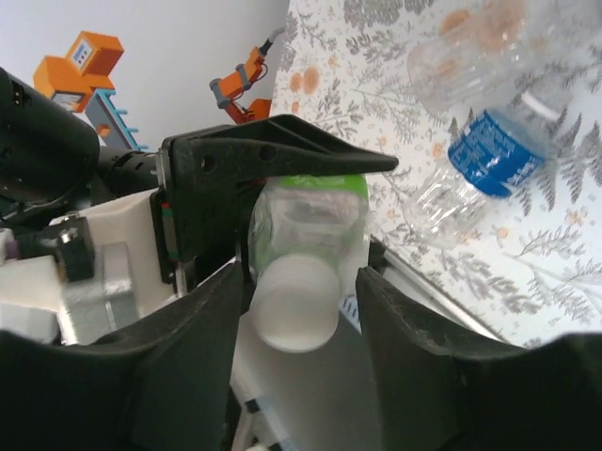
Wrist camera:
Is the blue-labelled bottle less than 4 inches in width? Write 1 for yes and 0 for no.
1
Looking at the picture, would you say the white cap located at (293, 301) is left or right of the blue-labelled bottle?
left
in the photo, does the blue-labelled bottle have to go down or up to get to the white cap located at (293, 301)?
down
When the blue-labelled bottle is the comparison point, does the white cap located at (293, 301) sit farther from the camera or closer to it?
closer
